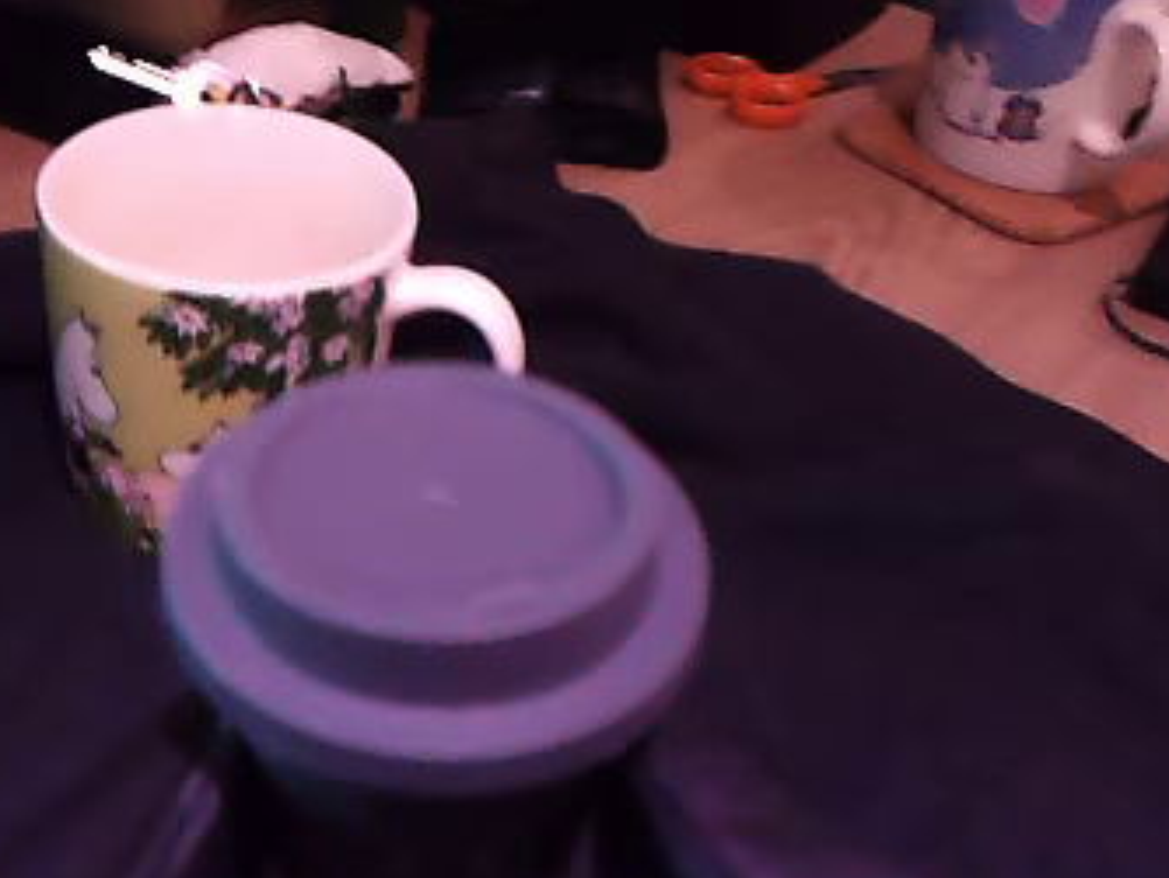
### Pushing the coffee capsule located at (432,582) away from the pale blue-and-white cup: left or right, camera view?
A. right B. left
B.

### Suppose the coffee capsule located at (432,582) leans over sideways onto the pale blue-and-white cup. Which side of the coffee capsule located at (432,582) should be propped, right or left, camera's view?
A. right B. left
A.

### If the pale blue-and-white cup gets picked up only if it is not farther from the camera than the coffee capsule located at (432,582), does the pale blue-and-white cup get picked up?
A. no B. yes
A.

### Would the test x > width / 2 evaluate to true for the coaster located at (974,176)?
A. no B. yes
B.

